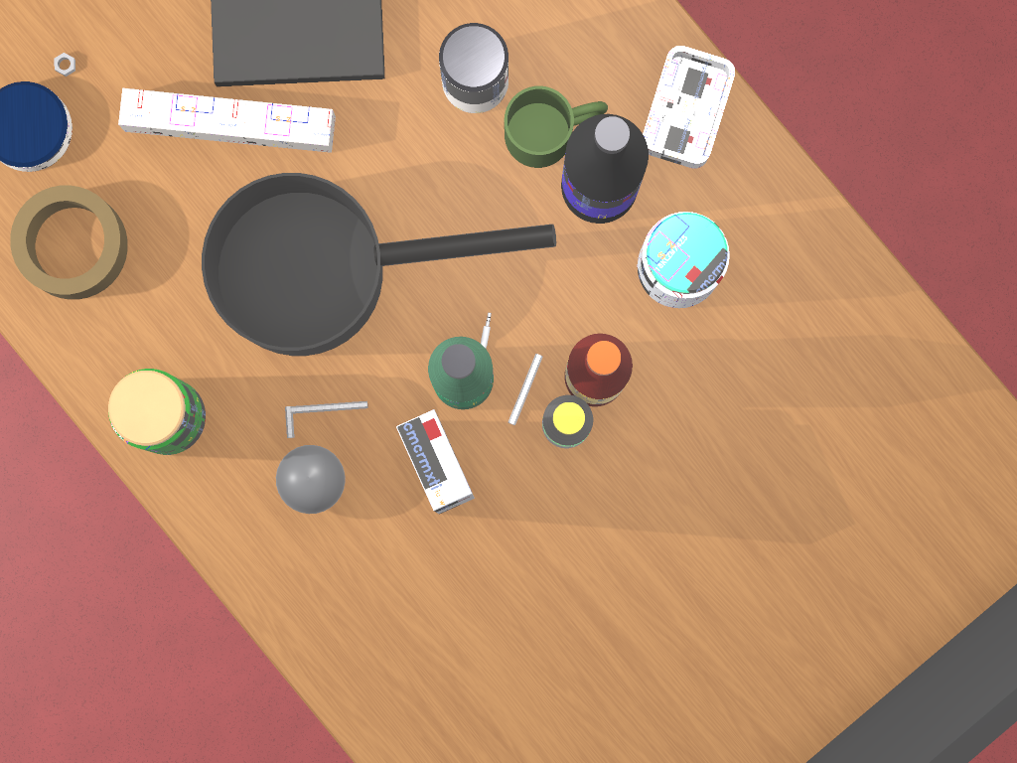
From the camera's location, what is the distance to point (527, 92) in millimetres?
2380

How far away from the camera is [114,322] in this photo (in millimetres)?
2434

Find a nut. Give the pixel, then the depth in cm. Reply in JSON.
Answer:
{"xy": [70, 69], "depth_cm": 244.2}

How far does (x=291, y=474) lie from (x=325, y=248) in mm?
233

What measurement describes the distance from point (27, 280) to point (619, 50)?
0.628 m

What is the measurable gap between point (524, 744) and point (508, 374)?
0.362 m

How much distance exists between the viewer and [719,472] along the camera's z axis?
7.953 feet

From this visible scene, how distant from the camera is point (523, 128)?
8.018 feet

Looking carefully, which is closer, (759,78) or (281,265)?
(281,265)

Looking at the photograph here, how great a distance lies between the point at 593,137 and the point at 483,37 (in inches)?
7.50

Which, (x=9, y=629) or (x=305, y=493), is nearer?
(x=305, y=493)

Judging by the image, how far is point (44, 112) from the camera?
2414mm

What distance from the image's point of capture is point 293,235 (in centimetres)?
243.6

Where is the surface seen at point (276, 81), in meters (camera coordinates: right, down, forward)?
(-0.229, -0.295, 2.439)

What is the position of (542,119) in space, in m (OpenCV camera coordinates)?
(0.034, -0.259, 2.444)

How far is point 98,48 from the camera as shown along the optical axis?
2.454 m

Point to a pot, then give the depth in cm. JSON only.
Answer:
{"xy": [316, 261], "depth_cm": 243.4}

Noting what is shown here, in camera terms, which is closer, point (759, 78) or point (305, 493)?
point (305, 493)

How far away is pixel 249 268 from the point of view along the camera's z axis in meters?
2.434
